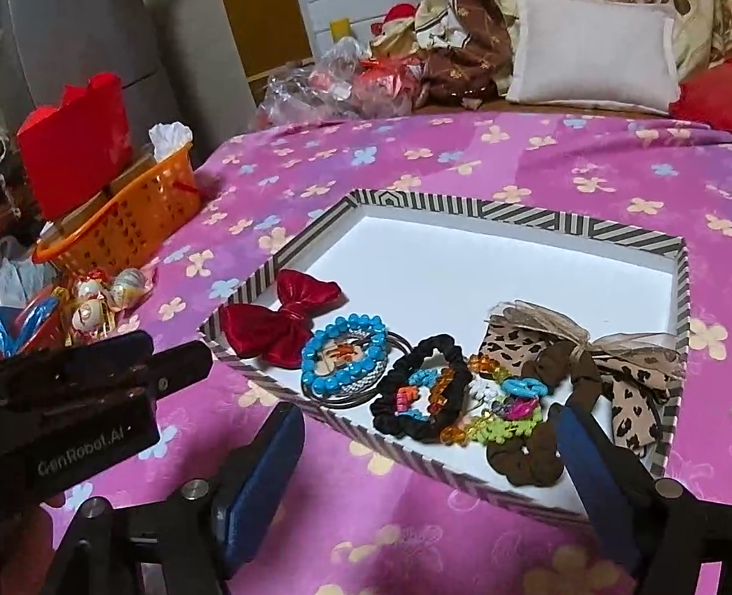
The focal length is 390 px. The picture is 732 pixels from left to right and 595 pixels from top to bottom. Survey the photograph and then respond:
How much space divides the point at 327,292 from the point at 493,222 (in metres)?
0.16

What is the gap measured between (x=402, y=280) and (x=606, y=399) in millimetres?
191

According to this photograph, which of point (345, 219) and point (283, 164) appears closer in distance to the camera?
point (345, 219)

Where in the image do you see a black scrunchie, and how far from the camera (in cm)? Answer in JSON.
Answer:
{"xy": [386, 408], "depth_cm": 23.1}

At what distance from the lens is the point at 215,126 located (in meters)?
1.55

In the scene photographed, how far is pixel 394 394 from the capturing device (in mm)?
236

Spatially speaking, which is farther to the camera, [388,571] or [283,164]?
[283,164]

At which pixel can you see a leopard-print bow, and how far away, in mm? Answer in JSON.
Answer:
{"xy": [523, 341], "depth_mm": 239}

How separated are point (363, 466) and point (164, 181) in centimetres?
54.8

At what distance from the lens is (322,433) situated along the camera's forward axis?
0.798ft

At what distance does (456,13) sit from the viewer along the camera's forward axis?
29.95 inches

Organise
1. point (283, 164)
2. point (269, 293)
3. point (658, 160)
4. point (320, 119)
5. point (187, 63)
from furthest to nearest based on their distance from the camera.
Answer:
point (187, 63) → point (320, 119) → point (283, 164) → point (658, 160) → point (269, 293)

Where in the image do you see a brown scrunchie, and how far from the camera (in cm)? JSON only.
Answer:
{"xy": [523, 465], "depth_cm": 17.1}

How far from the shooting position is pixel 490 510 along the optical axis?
0.17 metres

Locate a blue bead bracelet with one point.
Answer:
(345, 357)

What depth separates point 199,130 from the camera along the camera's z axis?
1592 mm

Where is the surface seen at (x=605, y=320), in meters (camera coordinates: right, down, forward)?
(0.167, 0.016, 0.238)

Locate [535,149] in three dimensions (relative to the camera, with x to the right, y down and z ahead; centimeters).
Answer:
(20.5, -18.7, 42.9)

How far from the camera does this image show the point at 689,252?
0.851 feet

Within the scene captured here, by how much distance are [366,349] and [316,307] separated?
80mm

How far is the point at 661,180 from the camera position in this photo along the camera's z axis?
353 mm

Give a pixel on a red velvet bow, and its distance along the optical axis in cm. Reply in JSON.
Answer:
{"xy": [288, 322], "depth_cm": 30.4}
